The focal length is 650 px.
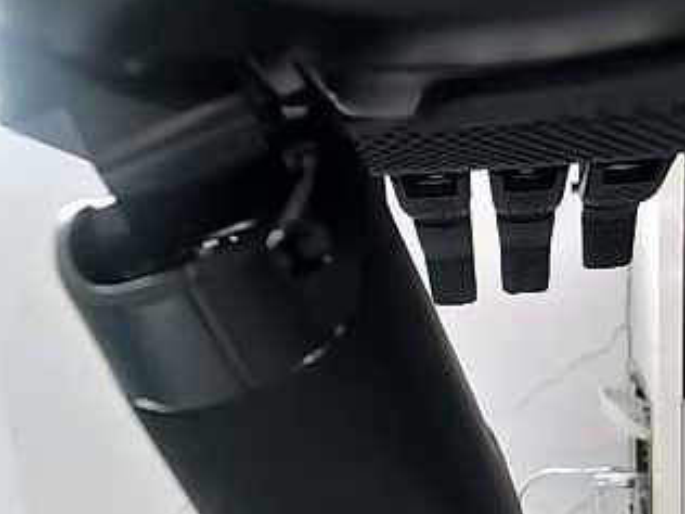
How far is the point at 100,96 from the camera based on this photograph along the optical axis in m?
0.06

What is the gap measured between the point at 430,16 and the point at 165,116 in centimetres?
2.4

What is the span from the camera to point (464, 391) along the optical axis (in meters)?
0.08

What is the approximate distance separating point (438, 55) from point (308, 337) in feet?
0.09

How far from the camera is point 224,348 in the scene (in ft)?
0.21

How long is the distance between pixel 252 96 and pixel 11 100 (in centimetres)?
2.1

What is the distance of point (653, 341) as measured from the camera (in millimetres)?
1064

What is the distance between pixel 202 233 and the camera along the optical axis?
0.210 ft

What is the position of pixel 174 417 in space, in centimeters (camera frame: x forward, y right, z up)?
(6.7, -1.7, -1.6)

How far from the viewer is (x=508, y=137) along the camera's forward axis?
78 millimetres

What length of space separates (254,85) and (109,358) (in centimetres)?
3.1

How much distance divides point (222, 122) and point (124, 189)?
0.038ft

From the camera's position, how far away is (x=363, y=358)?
0.214 ft

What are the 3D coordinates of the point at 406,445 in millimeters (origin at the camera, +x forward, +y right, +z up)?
(68, 7, -20)

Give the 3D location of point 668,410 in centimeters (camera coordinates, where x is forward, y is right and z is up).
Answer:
(104.3, 56.9, -26.5)

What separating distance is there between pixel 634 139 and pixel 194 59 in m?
0.05

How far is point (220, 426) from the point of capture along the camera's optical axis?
0.07 m

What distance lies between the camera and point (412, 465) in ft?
0.22
